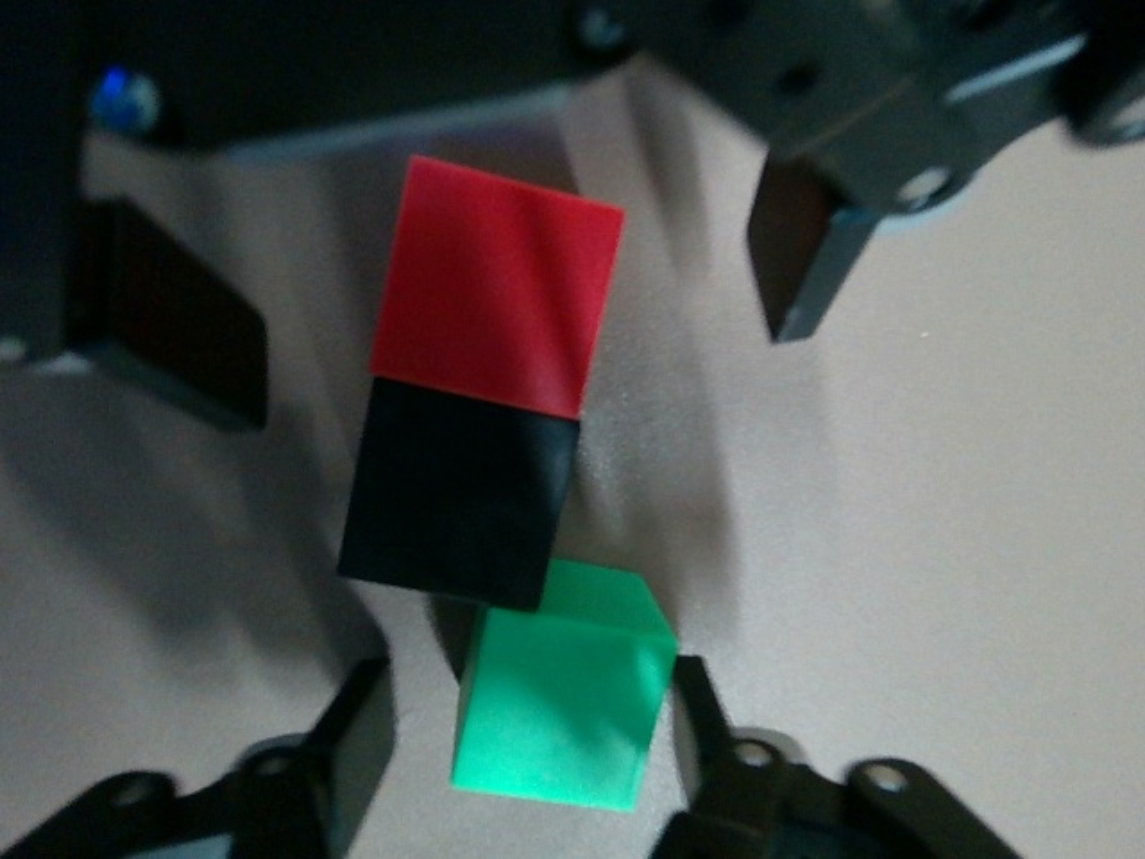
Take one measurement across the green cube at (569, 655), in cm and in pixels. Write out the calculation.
Actual span ≈ 4.8 cm
Opposite edges: (546, 802), (585, 563)
Span in the image = sqrt((585 - 546)^2 + (802 - 563)^2) = 242 px
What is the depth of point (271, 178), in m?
0.140
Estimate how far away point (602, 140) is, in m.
0.146
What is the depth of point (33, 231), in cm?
6.8
